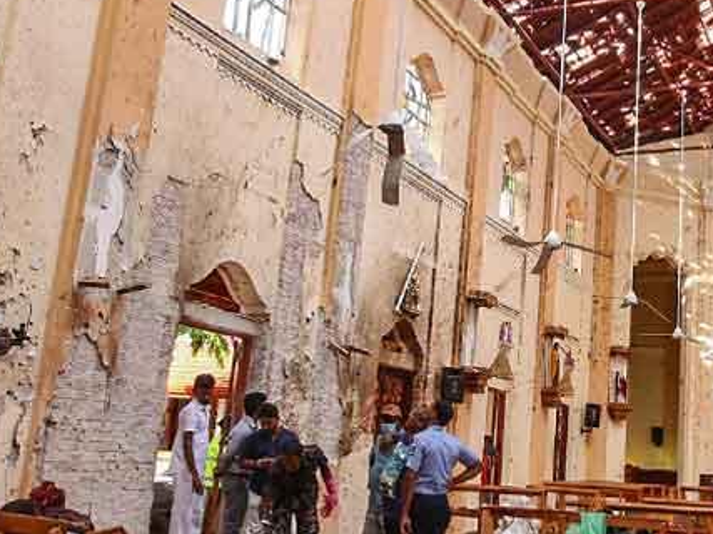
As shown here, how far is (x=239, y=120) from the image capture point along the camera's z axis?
9.44 m

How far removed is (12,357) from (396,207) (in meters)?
5.78

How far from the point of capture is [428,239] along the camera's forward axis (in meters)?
12.7

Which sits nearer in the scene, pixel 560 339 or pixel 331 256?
pixel 331 256

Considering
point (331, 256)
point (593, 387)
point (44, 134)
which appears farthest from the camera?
point (593, 387)

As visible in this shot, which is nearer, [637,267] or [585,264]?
[585,264]

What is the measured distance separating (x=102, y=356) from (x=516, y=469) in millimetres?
9021

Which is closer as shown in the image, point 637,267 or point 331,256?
point 331,256

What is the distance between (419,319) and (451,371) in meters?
0.89

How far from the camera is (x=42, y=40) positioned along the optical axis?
24.8 feet

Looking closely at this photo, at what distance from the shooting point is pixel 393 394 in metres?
11.9

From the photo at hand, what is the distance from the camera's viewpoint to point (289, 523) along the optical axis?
25.3ft

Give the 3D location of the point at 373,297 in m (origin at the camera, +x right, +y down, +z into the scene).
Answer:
(0.27, 0.40, 11.45)

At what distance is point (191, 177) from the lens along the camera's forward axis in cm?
883

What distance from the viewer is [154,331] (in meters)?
8.35

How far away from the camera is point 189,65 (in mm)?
8875

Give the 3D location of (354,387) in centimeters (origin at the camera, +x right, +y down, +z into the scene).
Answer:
(3, 148, 1088)

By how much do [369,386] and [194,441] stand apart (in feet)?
11.5

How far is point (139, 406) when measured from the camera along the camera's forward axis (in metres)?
8.15

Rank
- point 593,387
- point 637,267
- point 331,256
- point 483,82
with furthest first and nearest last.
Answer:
1. point 637,267
2. point 593,387
3. point 483,82
4. point 331,256

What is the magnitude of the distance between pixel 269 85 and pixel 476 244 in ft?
16.4

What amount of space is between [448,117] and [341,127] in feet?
9.87

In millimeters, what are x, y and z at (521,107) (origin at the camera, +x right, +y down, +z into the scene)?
(2984, -2838, 15594)
